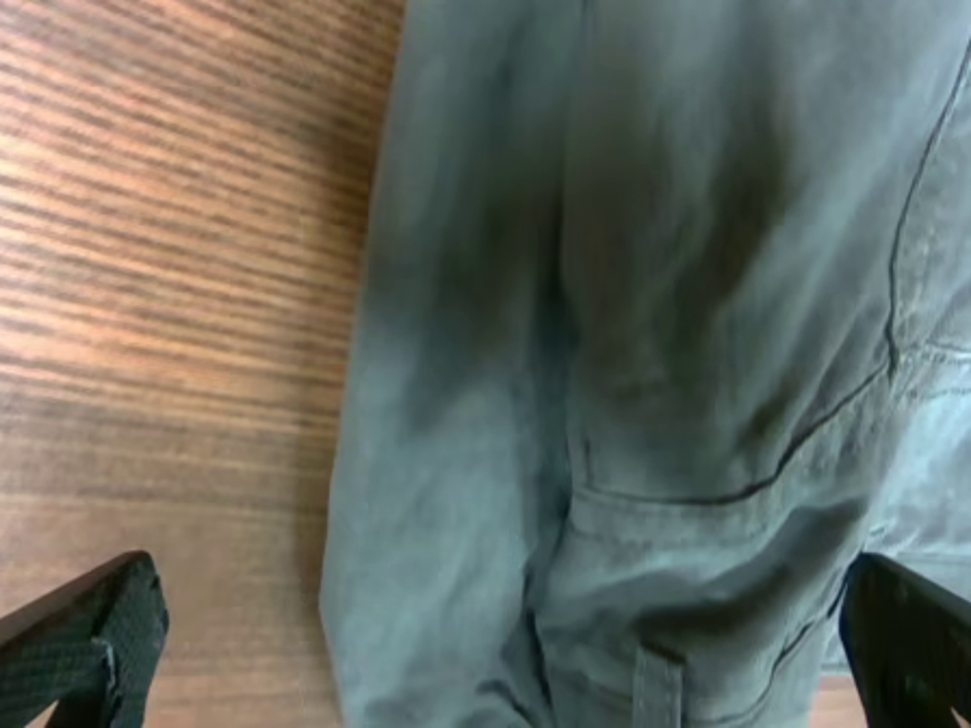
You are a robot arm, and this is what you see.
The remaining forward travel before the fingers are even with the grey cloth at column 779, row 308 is 62 mm.
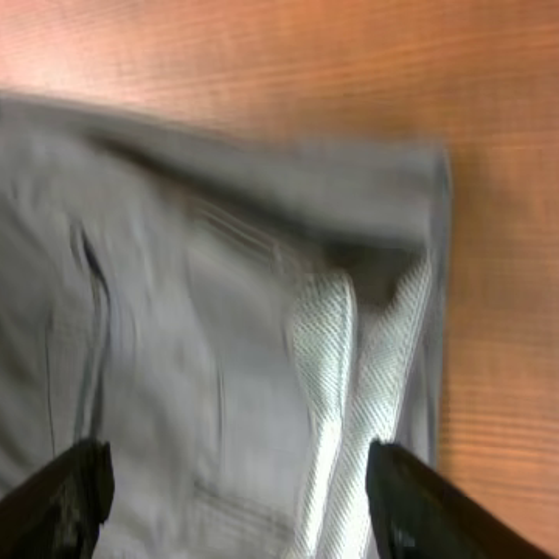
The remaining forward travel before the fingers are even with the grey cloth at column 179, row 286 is 138 mm.
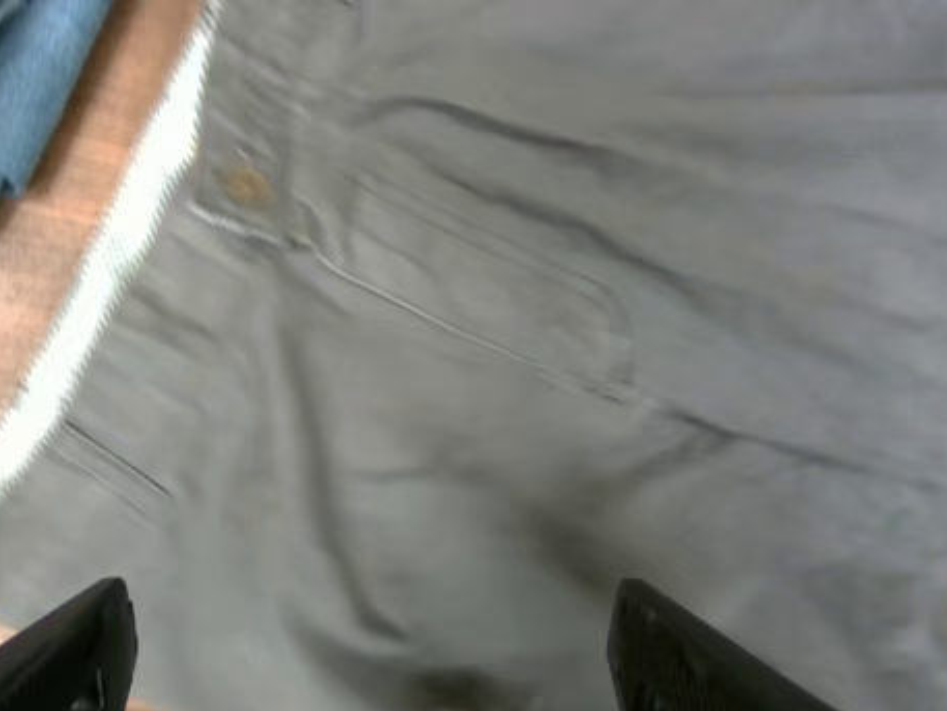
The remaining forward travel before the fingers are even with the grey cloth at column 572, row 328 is 213 mm.
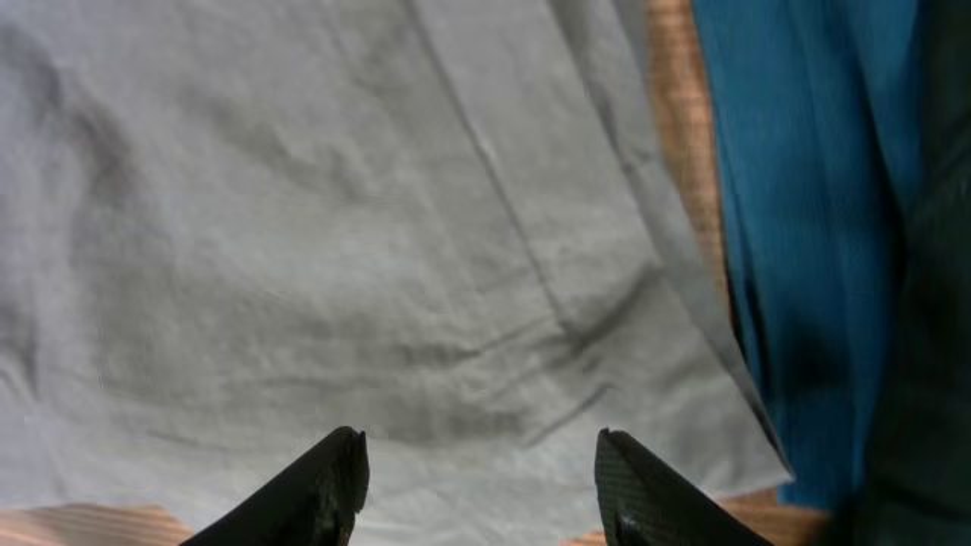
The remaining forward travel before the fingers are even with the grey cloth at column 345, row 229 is 81 mm.
